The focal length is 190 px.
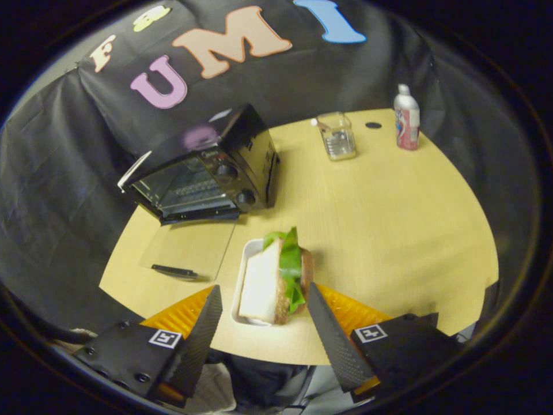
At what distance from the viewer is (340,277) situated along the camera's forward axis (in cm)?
25.4

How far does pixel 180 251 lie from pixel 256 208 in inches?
9.49

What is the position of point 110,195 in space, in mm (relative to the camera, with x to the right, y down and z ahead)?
(-906, -93, 739)

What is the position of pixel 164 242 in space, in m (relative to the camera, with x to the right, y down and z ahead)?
(-0.325, 0.116, 0.472)

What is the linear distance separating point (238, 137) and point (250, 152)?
4.5 centimetres

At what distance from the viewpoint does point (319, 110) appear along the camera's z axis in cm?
60.9

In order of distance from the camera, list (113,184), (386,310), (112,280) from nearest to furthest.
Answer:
(386,310) < (112,280) < (113,184)

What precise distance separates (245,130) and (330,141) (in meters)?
0.19

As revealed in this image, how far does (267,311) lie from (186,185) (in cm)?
46.7

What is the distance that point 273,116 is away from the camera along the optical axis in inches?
25.85

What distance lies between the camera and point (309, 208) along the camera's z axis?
1.203 ft

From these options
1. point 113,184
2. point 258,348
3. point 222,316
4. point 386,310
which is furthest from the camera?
point 113,184

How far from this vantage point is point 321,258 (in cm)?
28.7

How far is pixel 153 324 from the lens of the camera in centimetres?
6.7

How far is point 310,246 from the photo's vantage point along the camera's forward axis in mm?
309

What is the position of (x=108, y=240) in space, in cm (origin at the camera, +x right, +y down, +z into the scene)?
(-92.2, 19.8, 71.0)

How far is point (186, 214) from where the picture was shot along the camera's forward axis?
0.45 meters

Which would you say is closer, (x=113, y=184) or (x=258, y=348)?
(x=258, y=348)

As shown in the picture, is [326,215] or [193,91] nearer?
[326,215]

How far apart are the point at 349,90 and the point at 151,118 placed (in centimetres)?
89.0

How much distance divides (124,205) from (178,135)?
751 mm

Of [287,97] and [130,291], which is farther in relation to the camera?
[287,97]

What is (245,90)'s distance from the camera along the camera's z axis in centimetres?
56.9
